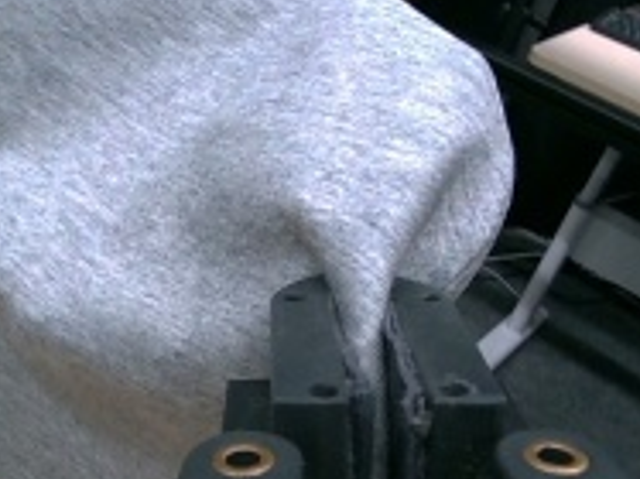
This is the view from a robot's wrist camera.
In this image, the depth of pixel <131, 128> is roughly 17.2 cm.
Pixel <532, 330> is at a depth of 168.7 cm.
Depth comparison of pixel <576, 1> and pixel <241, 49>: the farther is pixel <576, 1>.
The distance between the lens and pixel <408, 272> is 13.0 cm.
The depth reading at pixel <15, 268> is 16.1 cm.
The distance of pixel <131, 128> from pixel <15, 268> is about 4.1 cm.
